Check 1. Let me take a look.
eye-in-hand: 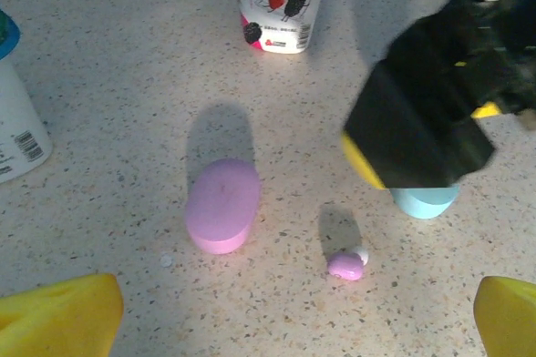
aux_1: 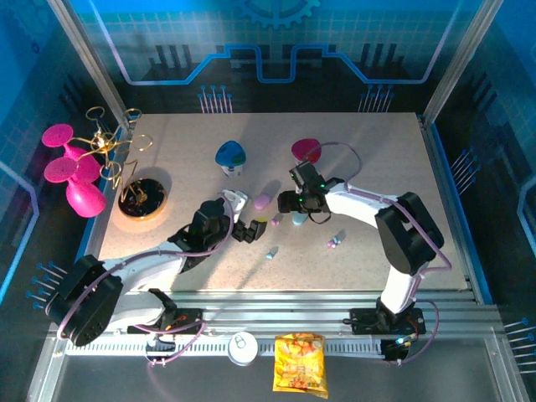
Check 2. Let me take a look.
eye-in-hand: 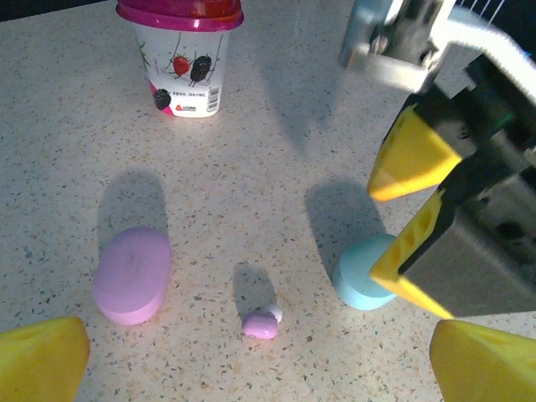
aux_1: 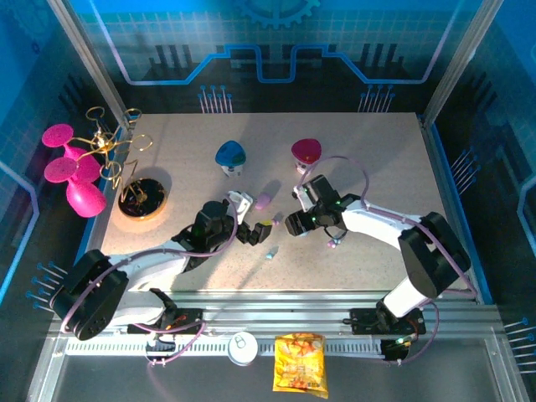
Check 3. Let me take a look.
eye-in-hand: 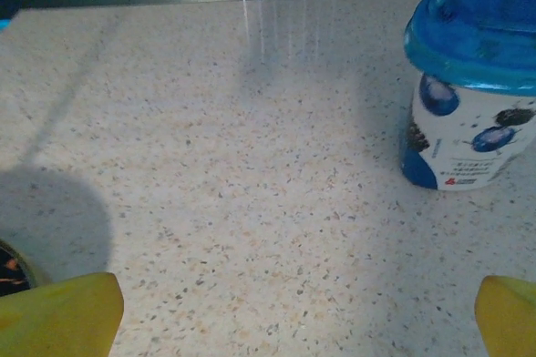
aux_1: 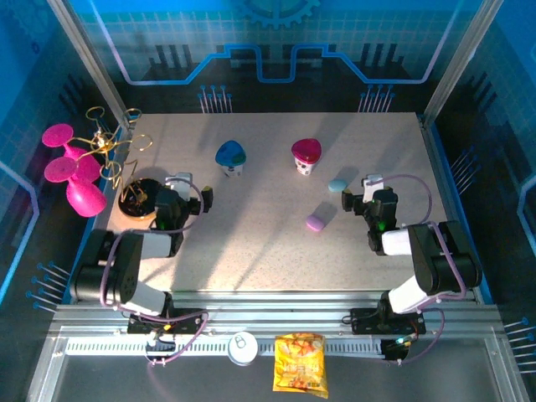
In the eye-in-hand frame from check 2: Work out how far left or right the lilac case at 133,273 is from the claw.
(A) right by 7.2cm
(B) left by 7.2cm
B
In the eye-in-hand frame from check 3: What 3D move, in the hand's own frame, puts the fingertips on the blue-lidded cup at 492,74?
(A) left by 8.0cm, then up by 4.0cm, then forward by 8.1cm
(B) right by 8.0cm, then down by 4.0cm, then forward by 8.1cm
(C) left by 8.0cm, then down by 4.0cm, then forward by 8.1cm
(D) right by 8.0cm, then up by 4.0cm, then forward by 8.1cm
D
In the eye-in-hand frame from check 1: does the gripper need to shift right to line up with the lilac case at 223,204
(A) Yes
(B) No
B
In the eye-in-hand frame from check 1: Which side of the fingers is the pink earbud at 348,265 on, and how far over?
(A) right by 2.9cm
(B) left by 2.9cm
A
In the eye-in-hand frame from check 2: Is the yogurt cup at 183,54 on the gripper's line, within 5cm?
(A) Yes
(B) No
B
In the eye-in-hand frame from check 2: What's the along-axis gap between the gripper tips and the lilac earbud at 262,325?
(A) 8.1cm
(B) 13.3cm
A
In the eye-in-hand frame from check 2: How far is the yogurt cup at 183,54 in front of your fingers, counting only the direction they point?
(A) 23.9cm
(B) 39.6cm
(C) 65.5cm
A
